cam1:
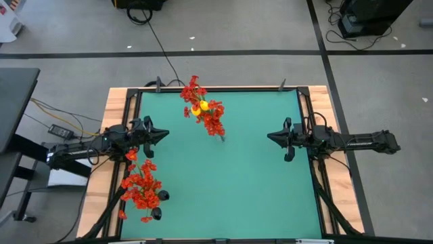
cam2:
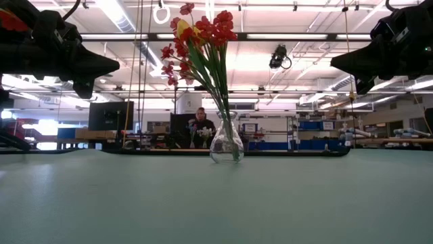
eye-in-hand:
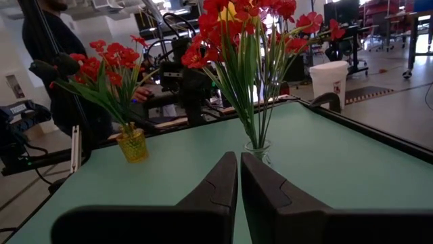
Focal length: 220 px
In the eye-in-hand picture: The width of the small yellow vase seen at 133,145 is 66 millimetres.
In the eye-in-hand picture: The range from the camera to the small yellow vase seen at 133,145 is 575 millimetres.
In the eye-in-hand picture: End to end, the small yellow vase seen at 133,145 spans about 104 millimetres.
